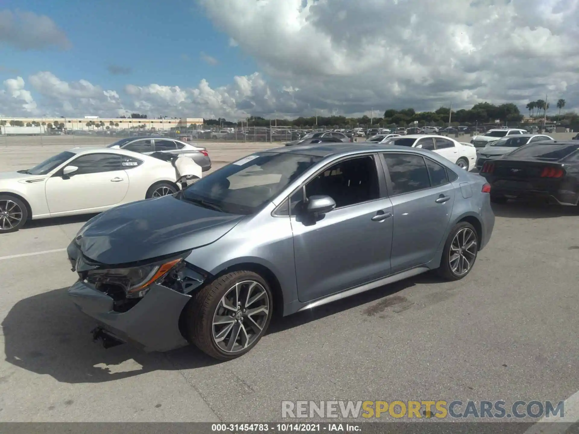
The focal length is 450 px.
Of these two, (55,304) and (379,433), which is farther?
(55,304)

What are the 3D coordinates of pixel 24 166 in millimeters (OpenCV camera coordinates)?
(-11681, -2230, 19875)

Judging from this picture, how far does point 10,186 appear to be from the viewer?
761cm

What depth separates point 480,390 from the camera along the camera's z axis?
319cm

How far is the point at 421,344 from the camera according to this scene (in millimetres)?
3838

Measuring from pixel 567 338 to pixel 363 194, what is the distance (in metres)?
2.20

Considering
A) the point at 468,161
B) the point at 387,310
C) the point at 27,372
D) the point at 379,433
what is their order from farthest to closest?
the point at 468,161 → the point at 387,310 → the point at 27,372 → the point at 379,433

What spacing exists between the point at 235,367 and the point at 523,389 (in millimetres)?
2105

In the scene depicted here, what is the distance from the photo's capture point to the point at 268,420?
2871 millimetres

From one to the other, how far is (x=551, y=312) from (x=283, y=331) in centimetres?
271

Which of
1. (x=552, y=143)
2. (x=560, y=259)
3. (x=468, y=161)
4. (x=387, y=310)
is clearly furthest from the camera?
(x=468, y=161)

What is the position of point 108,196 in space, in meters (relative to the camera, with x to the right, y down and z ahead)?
(-3.42, -0.38, 8.48)

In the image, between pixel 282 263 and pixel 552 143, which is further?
pixel 552 143

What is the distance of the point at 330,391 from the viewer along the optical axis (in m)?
3.16

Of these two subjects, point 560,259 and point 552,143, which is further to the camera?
point 552,143

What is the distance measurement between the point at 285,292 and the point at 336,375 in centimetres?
78

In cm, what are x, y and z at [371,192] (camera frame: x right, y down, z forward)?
(81, -24, 446)

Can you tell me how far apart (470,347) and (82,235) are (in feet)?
11.3

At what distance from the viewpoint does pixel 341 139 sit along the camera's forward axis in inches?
1185

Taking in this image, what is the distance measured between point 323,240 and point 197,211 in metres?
1.14

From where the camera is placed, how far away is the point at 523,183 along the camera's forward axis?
9164 mm

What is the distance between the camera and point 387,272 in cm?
452

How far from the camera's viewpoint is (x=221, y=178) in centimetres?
473
